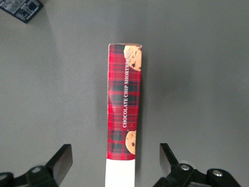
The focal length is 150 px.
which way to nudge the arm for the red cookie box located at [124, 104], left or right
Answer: Right.
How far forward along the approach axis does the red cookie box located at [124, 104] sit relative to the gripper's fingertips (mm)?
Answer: 38 millimeters.
